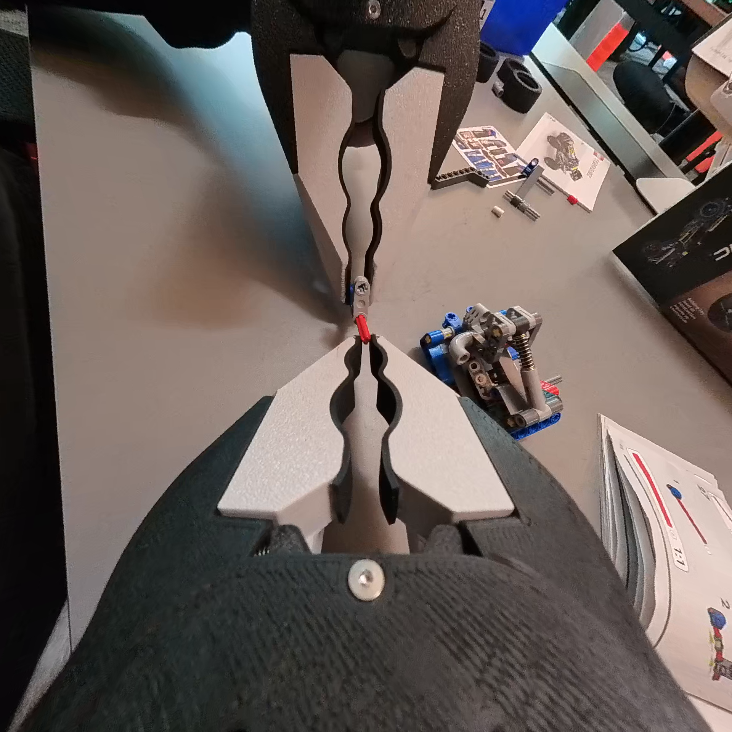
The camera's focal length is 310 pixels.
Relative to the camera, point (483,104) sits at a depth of 35.6 cm.
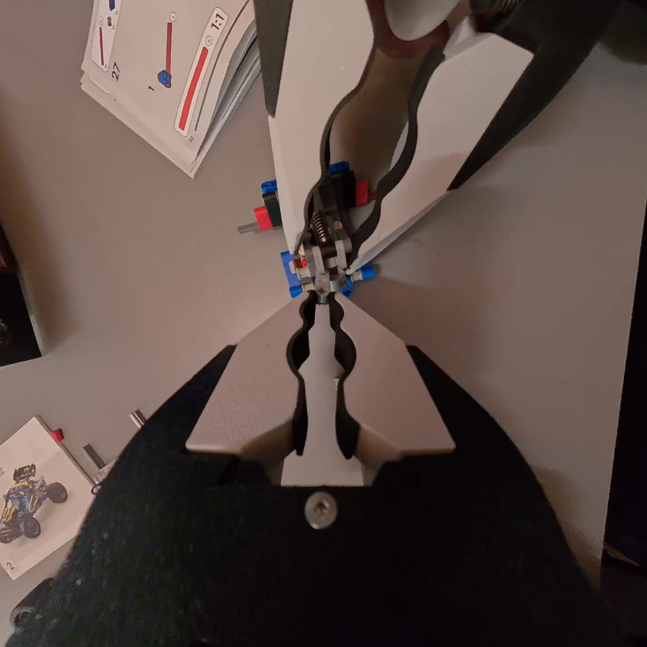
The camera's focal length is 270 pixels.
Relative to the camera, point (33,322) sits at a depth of 22.3 cm.
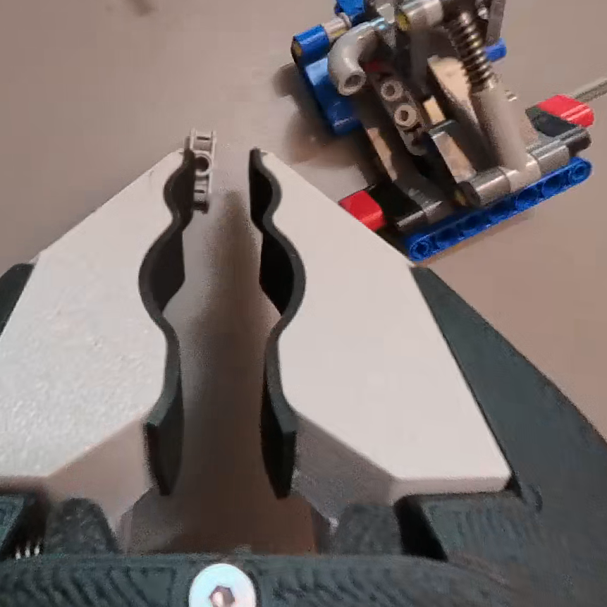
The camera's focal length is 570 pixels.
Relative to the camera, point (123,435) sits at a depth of 6.9 cm.
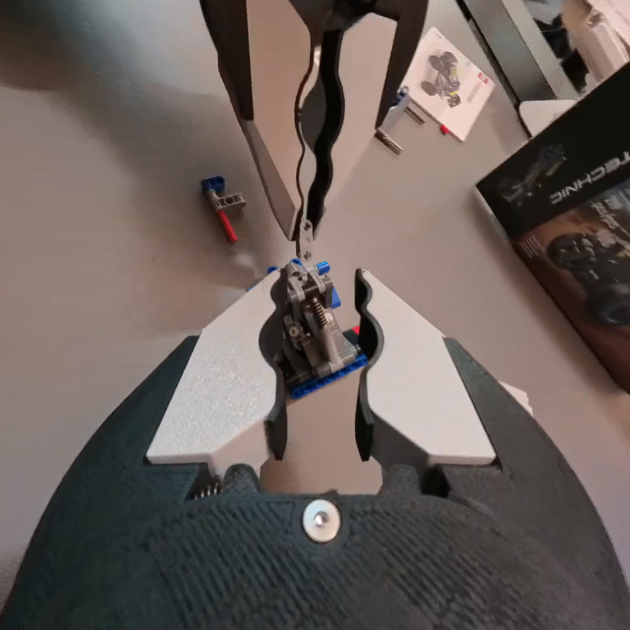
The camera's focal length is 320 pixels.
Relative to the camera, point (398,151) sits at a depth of 29.2 cm.
